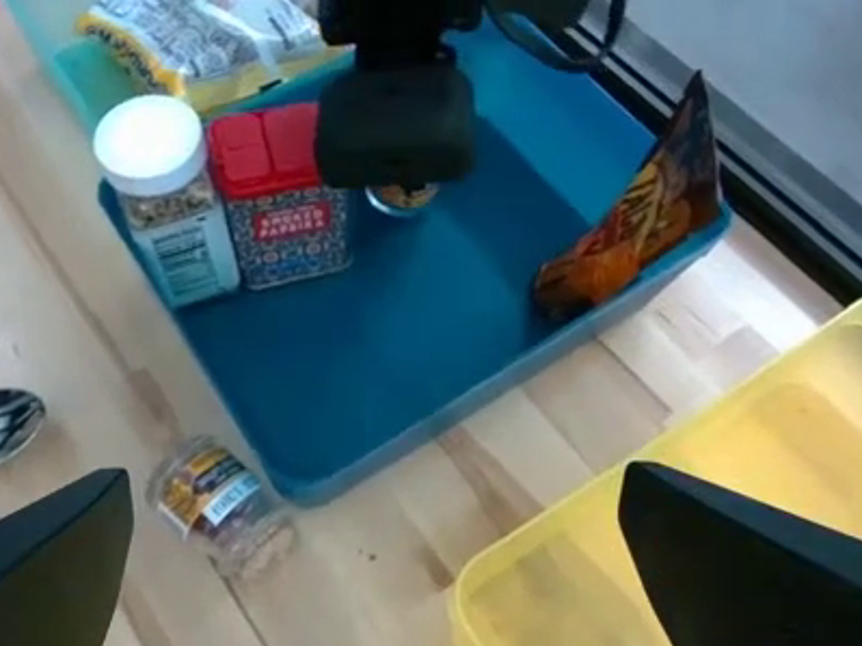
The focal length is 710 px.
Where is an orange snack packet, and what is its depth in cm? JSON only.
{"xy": [638, 206], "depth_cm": 30.6}
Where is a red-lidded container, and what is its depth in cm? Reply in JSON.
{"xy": [284, 204], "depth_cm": 32.9}
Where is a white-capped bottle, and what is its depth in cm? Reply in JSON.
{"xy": [165, 199], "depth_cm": 29.8}
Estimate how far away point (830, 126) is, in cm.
161.4
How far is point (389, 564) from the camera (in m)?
0.322
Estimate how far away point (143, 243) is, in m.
0.321
